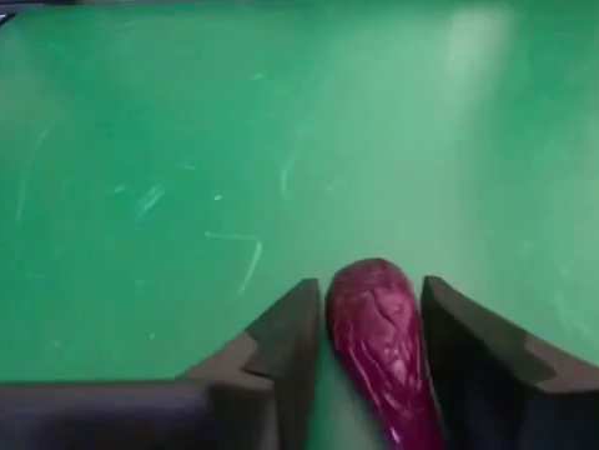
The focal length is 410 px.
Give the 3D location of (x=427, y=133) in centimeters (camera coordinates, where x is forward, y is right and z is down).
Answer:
(12.5, 4.1, -2.9)

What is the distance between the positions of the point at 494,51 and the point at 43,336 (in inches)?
6.72

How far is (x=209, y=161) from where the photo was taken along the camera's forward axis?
0.14 meters

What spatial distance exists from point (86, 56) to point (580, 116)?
20.4cm

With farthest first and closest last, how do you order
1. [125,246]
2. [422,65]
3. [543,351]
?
[422,65]
[125,246]
[543,351]

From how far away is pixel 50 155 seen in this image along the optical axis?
0.500 ft

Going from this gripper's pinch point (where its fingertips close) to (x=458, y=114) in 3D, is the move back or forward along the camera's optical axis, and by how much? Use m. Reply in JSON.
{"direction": "forward", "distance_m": 0.020}

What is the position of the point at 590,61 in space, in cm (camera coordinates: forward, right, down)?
(13.1, 10.2, -5.7)

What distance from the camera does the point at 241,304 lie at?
0.10m

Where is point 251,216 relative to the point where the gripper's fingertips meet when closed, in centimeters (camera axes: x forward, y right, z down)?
(1.1, -3.5, -2.1)

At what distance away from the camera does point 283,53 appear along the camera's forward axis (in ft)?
0.55

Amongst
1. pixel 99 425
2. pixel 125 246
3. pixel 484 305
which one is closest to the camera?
pixel 99 425

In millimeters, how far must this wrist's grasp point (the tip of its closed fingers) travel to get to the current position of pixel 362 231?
18

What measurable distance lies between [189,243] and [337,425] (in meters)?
0.06

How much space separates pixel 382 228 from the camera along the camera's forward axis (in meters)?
0.11

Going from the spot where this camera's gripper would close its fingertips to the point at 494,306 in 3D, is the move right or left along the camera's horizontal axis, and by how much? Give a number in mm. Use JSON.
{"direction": "right", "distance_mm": 25}

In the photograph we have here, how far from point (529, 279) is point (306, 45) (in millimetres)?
127

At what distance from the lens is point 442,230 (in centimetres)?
10.3

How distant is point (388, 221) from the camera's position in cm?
10.8

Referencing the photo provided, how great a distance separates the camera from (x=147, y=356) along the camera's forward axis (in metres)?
0.10

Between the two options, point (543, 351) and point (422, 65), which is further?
point (422, 65)

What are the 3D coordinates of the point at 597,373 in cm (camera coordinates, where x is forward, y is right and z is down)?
(5.7, 4.6, 2.3)

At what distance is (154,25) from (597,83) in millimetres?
192

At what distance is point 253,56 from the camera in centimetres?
16.9

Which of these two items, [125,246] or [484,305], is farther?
[125,246]

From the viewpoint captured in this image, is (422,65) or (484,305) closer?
(484,305)

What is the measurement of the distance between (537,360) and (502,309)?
0.03m
